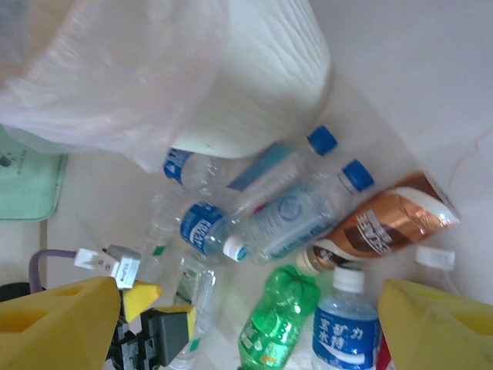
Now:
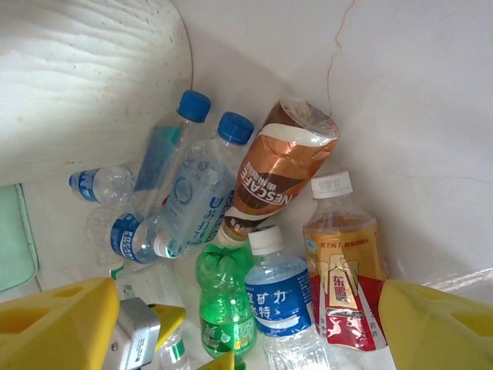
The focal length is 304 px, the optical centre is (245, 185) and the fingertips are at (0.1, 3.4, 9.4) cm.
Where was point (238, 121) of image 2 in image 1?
[363, 170]
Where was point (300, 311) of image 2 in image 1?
[367, 352]
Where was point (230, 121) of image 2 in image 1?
[361, 169]
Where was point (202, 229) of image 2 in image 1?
[290, 247]
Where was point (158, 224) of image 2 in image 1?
[243, 226]
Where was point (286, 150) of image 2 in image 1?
[417, 214]
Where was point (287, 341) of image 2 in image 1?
out of view
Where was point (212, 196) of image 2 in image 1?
[318, 224]
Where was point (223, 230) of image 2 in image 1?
[306, 256]
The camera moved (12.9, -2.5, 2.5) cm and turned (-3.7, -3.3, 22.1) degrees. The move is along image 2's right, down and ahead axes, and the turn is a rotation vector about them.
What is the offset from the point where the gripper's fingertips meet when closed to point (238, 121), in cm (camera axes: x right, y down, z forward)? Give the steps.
In image 1: (363, 170)
Lens distortion: small
With the camera's turn undone = (363, 170) rotated by (3.7, 3.3, -22.1) degrees = (366, 102)
Shift in x = 366 − 238 = 128 px
Pixels from centre = 366 − 245 = 121 px
Depth = (focal length × move right − pixels from centre × move ahead) / shift = (304 × 12.9 − 121 × 2.5) / 128 = (3921.6 − 302.5) / 128 = 3619.1 / 128 = 28.3 cm
Right of the camera = (x − centre x) × depth / focal length = (238 − 245) × 28.3 / 304 = -0.7 cm
Down from the camera = (y − centre y) × depth / focal length = (121 − 185) × 28.3 / 304 = -6.0 cm
From the fingertips = (right, down, depth) − fingertips = (-0.7, -6.0, 28.3) − (0.1, 3.4, 9.4) = (-0.8, -9.4, 18.9) cm
Would the fingertips close on that exact spot? no
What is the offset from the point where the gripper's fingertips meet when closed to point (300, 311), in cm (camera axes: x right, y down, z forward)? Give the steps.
In image 1: (367, 352)
Lens distortion: small
With the camera's turn undone = (367, 352) rotated by (3.7, 3.3, -22.1) degrees = (435, 272)
Shift in x = 435 − 300 = 135 px
Pixels from centre = 435 − 245 = 190 px
Depth = (focal length × move right − pixels from centre × move ahead) / shift = (304 × 12.9 − 190 × 2.5) / 135 = (3921.6 − 475) / 135 = 3446.6 / 135 = 25.5 cm
Right of the camera = (x − centre x) × depth / focal length = (300 − 245) × 25.5 / 304 = 4.6 cm
Down from the camera = (y − centre y) × depth / focal length = (311 − 185) × 25.5 / 304 = 10.6 cm
From the fingertips = (right, down, depth) − fingertips = (4.6, 10.6, 25.5) − (0.1, 3.4, 9.4) = (4.5, 7.2, 16.1) cm
Would the fingertips close on that exact spot? no
